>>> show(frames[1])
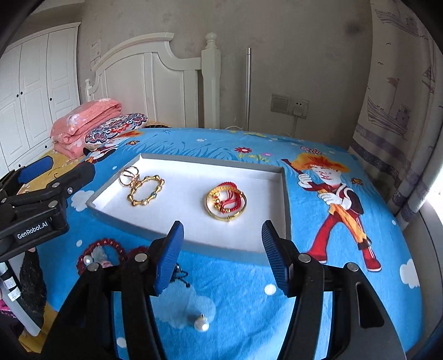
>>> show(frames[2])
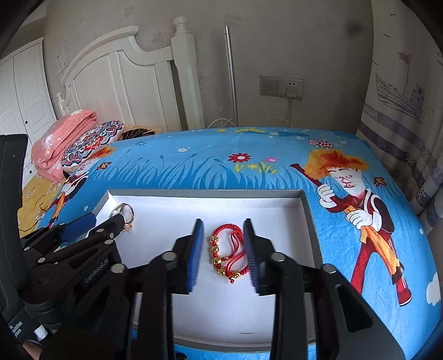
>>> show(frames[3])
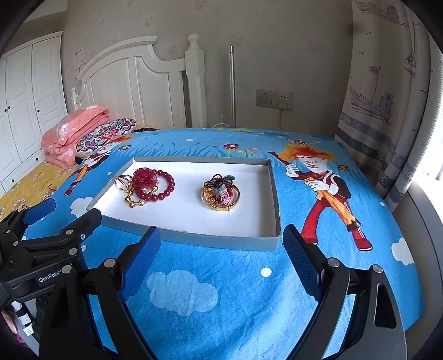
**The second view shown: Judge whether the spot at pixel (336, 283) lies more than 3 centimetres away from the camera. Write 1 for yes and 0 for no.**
1

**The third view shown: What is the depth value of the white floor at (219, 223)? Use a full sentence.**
The camera's distance to the white floor at (219, 223) comes out to 23.5 centimetres.

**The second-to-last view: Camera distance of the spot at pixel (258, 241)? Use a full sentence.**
The z-distance from the camera to the spot at pixel (258, 241) is 8.6 centimetres.

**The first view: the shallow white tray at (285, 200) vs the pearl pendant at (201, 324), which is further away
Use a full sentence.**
Comparing the pearl pendant at (201, 324) and the shallow white tray at (285, 200), the more distant object is the shallow white tray.

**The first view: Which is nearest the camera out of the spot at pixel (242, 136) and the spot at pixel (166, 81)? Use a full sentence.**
Of the spot at pixel (242, 136) and the spot at pixel (166, 81), the camera is closer to the spot at pixel (242, 136).

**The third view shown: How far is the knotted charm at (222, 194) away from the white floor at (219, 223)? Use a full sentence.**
The vector from the knotted charm at (222, 194) to the white floor at (219, 223) has a length of 4.2 centimetres.

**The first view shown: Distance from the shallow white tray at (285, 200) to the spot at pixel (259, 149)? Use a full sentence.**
The segment joining the spot at pixel (259, 149) and the shallow white tray at (285, 200) has a length of 22.3 centimetres.

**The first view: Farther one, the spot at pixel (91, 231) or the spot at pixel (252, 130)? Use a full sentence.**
Measured from the camera, the farther of the spot at pixel (91, 231) and the spot at pixel (252, 130) is the spot at pixel (252, 130).

